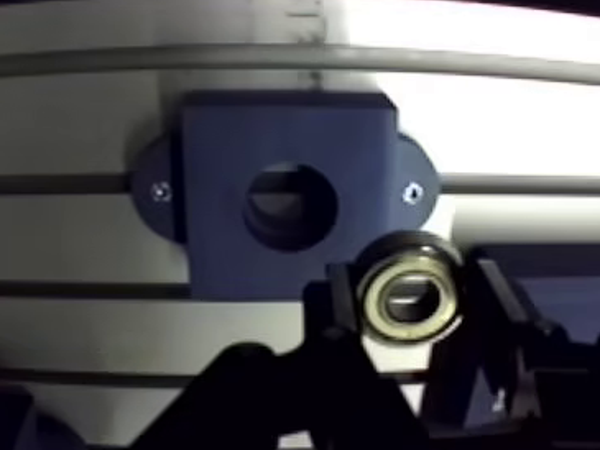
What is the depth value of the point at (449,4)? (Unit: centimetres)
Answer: Approx. 22.2 centimeters
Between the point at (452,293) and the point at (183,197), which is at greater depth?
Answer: The point at (183,197)
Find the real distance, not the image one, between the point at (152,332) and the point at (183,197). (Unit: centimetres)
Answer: Approx. 7.4 centimeters
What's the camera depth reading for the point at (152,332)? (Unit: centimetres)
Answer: Approx. 27.6 centimeters
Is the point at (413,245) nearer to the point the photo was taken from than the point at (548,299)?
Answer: Yes
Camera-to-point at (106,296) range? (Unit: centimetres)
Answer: Approx. 26.9 centimeters
